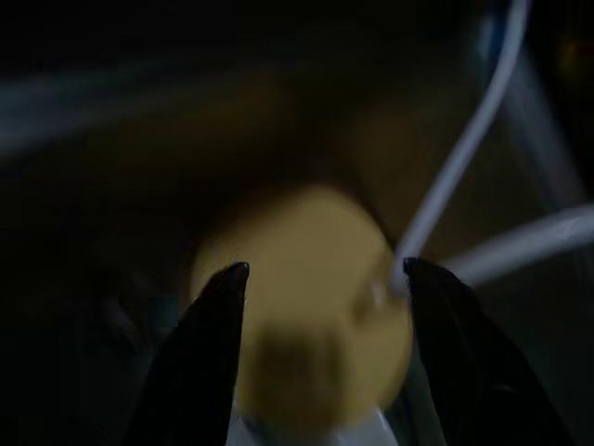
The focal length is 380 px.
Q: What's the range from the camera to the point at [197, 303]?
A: Approx. 0.091 m
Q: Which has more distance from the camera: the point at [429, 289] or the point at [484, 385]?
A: The point at [429, 289]
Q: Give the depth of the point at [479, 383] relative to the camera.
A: Approx. 0.067 m
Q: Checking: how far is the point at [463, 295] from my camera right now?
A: Approx. 0.086 m
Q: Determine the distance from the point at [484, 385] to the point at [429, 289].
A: Approx. 0.028 m
